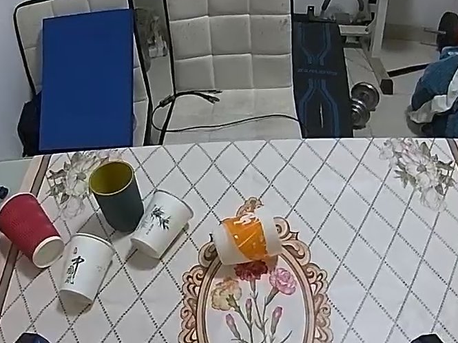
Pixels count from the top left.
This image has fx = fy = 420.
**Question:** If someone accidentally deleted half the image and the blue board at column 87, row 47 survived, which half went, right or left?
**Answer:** right

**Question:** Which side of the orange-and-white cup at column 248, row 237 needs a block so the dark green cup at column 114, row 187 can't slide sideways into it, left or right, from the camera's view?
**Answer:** left

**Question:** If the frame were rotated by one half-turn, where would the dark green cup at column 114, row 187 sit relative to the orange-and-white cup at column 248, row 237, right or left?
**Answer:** right

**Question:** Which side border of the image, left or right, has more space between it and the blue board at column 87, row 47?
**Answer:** right

